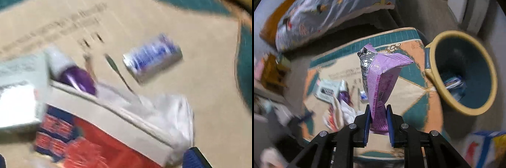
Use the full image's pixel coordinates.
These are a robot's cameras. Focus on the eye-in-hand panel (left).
<question>Judging by the image, how wide do you think the small blue packet seen at <152, 57> is?
Options: 1.7 centimetres | 3.0 centimetres | 0.5 centimetres | 0.9 centimetres</question>
<answer>3.0 centimetres</answer>
